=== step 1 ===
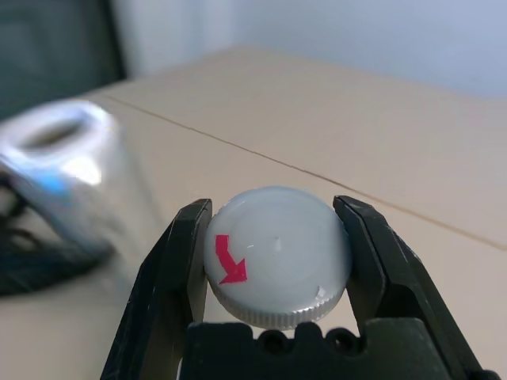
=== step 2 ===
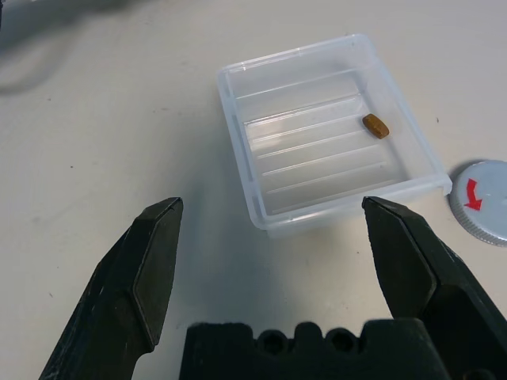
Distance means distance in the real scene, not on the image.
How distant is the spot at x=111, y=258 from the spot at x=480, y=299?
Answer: 9.1 cm
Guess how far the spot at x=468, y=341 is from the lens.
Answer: 7.1 cm
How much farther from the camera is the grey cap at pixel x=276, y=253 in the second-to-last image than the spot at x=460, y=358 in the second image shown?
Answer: 2.4 cm
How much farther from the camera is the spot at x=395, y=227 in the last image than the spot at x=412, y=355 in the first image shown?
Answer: 4.3 cm
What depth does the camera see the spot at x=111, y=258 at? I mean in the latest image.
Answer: 8.4 cm
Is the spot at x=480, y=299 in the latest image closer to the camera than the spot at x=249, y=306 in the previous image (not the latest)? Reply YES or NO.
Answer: YES
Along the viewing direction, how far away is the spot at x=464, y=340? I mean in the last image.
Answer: 7.2 cm
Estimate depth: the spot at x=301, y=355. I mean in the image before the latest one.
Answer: 5.8 cm
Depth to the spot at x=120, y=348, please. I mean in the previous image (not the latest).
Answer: 6.4 cm
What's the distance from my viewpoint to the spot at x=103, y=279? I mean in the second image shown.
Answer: 7.7 cm
